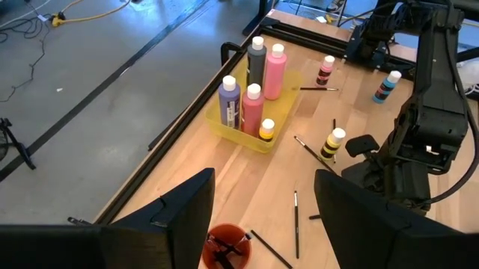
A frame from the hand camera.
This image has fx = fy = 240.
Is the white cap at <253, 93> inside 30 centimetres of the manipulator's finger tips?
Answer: No.
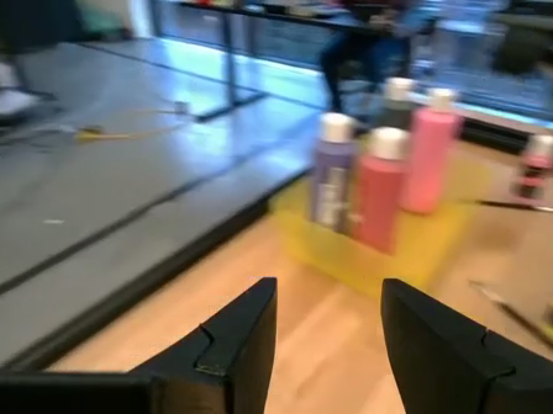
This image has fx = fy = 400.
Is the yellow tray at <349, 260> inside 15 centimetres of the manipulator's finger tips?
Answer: No.
